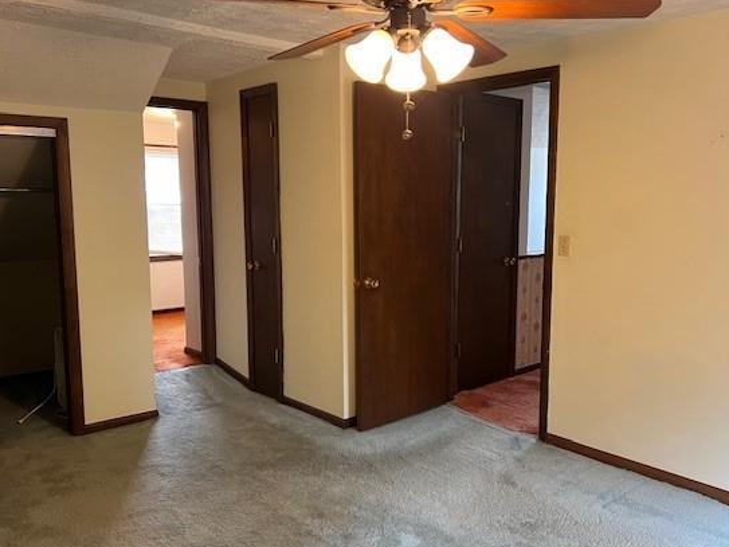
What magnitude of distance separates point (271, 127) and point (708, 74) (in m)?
2.45

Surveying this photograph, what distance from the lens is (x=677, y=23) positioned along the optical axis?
2779mm

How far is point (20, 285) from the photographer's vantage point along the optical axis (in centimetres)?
457

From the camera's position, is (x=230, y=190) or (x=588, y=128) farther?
(x=230, y=190)

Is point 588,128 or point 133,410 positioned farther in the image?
point 133,410

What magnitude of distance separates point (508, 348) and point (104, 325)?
282cm

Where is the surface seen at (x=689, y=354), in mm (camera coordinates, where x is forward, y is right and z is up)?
(2867, 1506, -373)

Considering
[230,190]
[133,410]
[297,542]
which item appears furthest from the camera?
[230,190]

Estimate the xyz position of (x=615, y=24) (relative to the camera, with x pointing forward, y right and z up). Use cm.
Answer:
(291, 118, 116)

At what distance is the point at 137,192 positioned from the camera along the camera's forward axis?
3.69 metres

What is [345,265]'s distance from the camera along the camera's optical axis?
3574 millimetres

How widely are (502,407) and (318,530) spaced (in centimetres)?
185

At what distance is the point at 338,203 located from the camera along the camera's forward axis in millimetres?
3535

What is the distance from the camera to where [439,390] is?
4.03 meters

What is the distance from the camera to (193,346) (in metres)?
5.26

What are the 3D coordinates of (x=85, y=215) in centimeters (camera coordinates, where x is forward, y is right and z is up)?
(352, -159, 33)

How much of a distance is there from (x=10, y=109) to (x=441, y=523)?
9.79ft

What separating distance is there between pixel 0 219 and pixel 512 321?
359 cm

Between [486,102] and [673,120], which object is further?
[486,102]

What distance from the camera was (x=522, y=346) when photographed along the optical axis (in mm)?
4795

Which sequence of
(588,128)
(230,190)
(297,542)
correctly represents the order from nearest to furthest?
(297,542), (588,128), (230,190)

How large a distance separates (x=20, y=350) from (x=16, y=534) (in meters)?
2.42

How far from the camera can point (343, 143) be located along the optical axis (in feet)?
11.4
